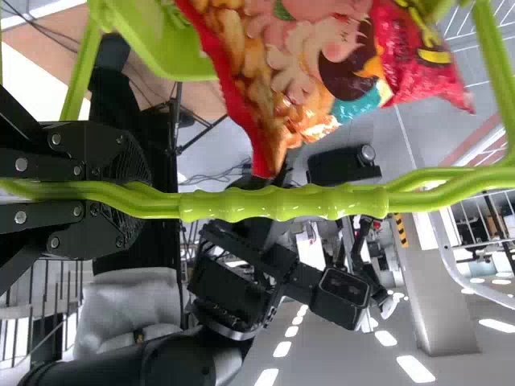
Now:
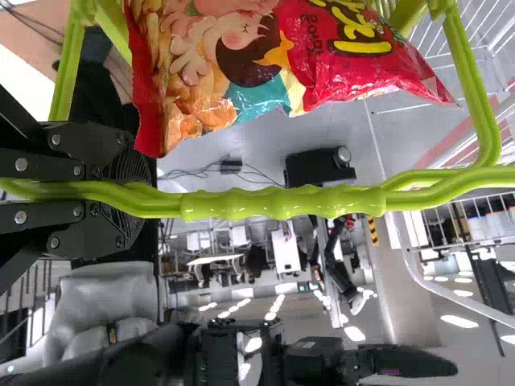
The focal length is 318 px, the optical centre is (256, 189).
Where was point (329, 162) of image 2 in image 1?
[353, 161]
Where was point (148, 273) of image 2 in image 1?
[170, 278]
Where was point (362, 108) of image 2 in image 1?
hidden
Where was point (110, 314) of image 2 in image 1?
[135, 321]
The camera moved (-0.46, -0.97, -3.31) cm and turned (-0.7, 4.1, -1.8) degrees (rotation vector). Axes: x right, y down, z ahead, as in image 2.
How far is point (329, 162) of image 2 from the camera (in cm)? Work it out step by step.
Match in image 1: (353, 161)
Lens distortion: small
Without the rotation = (353, 161) rotated by (0.7, -4.1, 1.8) degrees = (330, 160)
Parallax in y = 160 - 162 = -2 px, too small to triangulate
Depth by eye ≈ 269.4 cm
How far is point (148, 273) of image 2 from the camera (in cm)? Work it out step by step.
Match in image 1: (170, 278)
Lens distortion: small
Without the rotation = (170, 278) rotated by (0.7, -4.1, 1.8) degrees = (143, 273)
Parallax in x = 143 - 148 = -5 px, too small to triangulate
Depth by eye ≈ 124.6 cm
